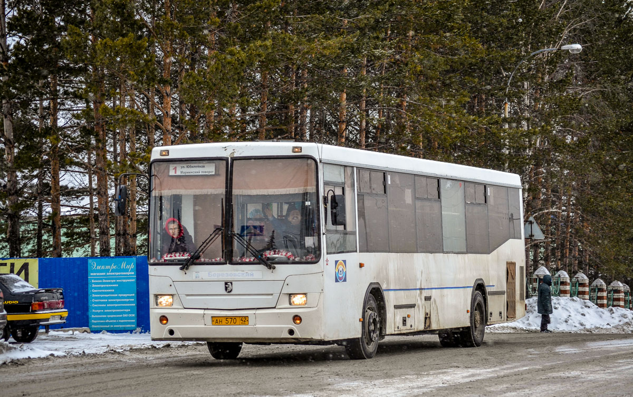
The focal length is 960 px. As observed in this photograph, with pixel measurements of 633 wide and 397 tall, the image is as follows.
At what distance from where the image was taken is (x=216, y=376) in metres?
11.7

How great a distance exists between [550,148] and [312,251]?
931 inches

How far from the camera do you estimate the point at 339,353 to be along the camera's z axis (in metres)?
15.9

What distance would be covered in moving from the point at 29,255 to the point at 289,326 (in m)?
33.1

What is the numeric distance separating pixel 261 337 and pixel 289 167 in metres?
2.34

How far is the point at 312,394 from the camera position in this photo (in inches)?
376

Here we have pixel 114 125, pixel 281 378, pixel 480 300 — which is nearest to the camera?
pixel 281 378

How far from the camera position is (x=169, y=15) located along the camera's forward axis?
24781mm

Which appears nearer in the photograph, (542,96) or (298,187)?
(298,187)

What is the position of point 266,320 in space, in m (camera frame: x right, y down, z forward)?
(-0.67, 1.64, 12.81)

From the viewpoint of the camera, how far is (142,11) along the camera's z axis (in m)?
24.8

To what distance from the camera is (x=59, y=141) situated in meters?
25.5

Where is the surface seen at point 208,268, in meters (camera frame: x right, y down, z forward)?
(-1.48, 0.95, 13.09)

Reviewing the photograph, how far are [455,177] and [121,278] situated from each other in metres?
8.06

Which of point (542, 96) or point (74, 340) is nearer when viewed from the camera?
point (74, 340)

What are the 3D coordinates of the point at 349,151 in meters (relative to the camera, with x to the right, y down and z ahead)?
(0.50, -0.70, 14.24)

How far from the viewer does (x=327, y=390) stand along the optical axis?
998 cm

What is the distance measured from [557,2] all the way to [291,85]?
17.5 meters

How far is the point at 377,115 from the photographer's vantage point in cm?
3394

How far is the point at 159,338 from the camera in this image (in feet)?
43.5

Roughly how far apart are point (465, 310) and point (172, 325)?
676cm

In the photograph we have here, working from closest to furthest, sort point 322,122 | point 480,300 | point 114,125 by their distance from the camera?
point 480,300 → point 114,125 → point 322,122

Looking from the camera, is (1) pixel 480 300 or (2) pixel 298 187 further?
(1) pixel 480 300
